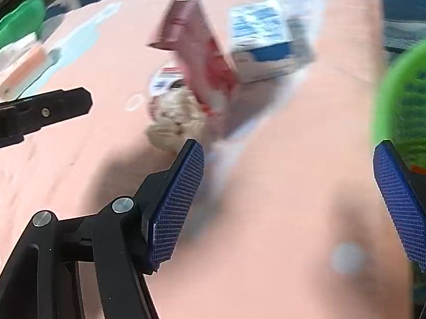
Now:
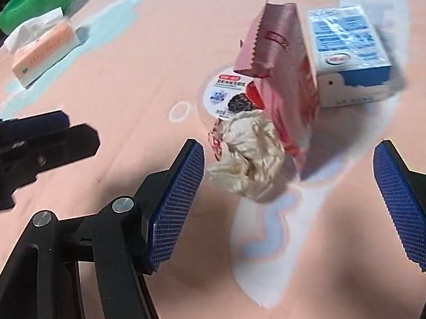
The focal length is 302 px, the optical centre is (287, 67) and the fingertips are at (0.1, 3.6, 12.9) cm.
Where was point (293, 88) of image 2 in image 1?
[197, 59]
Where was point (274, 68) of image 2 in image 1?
[178, 42]
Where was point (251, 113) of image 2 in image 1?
[179, 88]
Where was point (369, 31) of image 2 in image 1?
[278, 18]
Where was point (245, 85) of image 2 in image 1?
[181, 73]
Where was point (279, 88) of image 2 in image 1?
[184, 59]
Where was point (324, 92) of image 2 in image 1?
[240, 69]
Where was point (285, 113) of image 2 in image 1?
[193, 80]
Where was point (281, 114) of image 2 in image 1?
[192, 81]
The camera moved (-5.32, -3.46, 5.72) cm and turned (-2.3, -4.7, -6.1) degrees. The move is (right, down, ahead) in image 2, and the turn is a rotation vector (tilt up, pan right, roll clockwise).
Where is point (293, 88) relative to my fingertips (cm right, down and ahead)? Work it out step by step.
Match in image 1: (197, 59)
Lens distortion: small
Without the rotation = (197, 59) rotated by (2.3, 4.7, 6.1) degrees = (225, 39)
Parallax in x = 225 - 293 = -68 px
Pixels from centre = 225 - 287 = -62 px
Depth = (focal length * move right - pixels from centre * move ahead) / parallax = (302 * (-5.32) - (-62) * 5.72) / (-68) = (-1606.64 - (-354.64)) / (-68) = -1252 / (-68) = 18.4 cm
Right of the camera = (x - centre x) * depth / focal length = (293 - 287) * 18.4 / 302 = 0.4 cm
Down from the camera = (y - centre y) * depth / focal length = (88 - 67) * 18.4 / 302 = 1.3 cm
From the fingertips = (right, down, depth) - fingertips = (0.4, 1.3, 18.4) - (0.1, 3.6, 12.9) = (0.3, -2.3, 5.5) cm
Is that point where the fingertips would close? no
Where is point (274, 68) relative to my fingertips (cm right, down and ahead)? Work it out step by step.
Match in image 1: (178, 42)
Lens distortion: too large to triangulate
Depth ~ 15.8 cm
Right of the camera = (x - centre x) * depth / focal length = (274 - 287) * 15.8 / 302 = -0.7 cm
Down from the camera = (y - centre y) * depth / focal length = (68 - 67) * 15.8 / 302 = 0.1 cm
From the fingertips = (right, down, depth) - fingertips = (-0.7, 0.1, 15.8) - (0.1, 3.6, 12.9) = (-0.8, -3.5, 2.9) cm
Is that point where the fingertips would close? no
